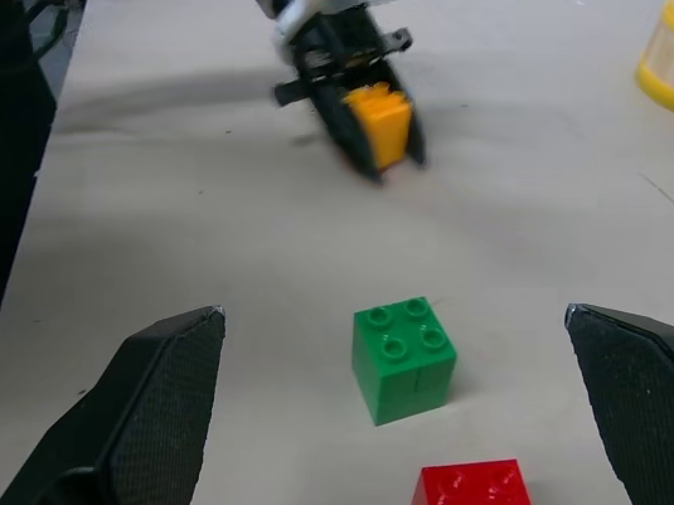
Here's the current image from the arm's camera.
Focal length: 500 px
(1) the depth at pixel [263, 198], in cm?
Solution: 29.2cm
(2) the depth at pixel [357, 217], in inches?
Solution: 11.1in
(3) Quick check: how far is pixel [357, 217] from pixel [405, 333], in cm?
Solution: 10.7cm
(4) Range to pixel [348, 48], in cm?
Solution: 29.9cm
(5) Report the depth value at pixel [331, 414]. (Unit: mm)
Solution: 195mm
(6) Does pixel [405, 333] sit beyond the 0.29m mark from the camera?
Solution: no
